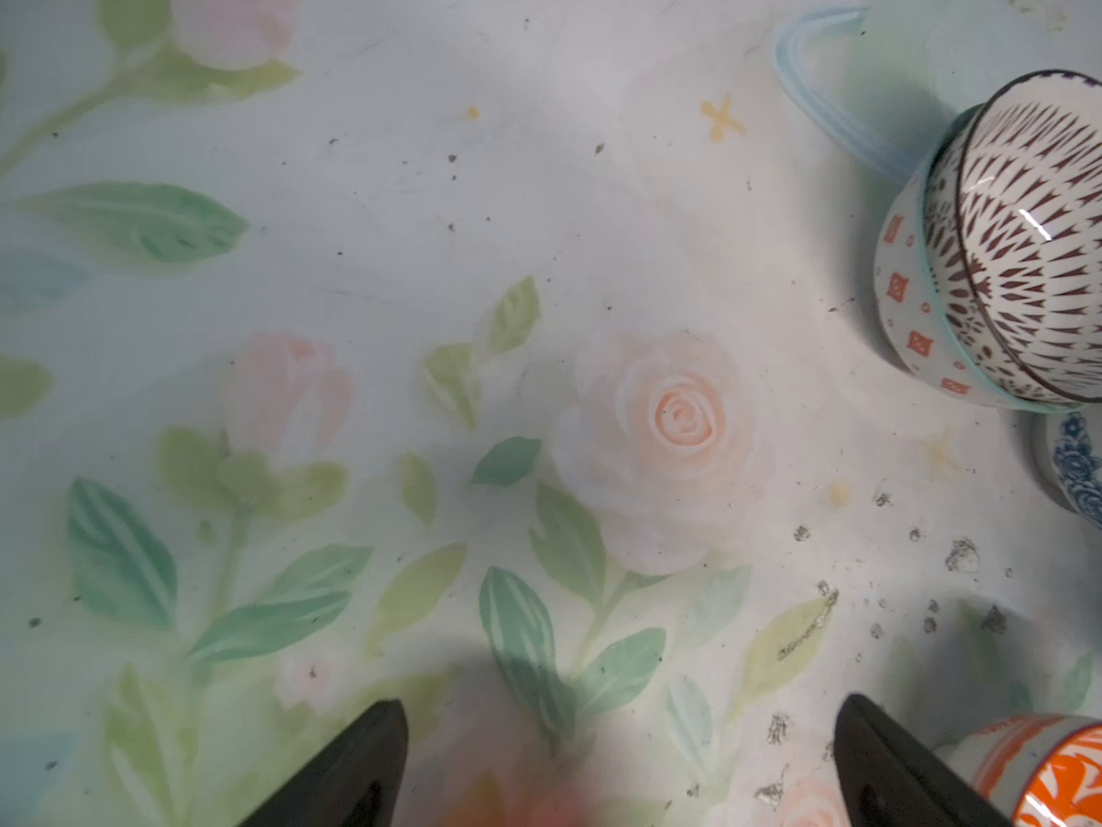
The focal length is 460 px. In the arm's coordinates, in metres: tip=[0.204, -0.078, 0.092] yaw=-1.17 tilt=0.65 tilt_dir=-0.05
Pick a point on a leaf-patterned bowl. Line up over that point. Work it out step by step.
Leaf-patterned bowl: at (1057, 222)
Spot straight below the gripper: (550, 610)
Error right in the picture ≈ 0.214 m
Error up in the picture ≈ 0.151 m
Picture right, in the arm's axes = (cos(yaw), sin(yaw)) = (cos(-1.17), sin(-1.17)) = (0.390, -0.921)
Picture up, in the arm's axes = (-sin(yaw), cos(yaw)) = (0.921, 0.390)
Move = error right × picture right + error up × picture up = 0.214 × (0.390, -0.921) + 0.151 × (0.921, 0.390) = (0.223, -0.138) m
Goal = tip + move = (0.204, -0.078) + (0.223, -0.138) = (0.427, -0.216) m
Distance to move = √(0.223² + (-0.138)²) = 0.262 m
Lined up already (within 0.02 m)? 0.262 ≥ 0.02, so no
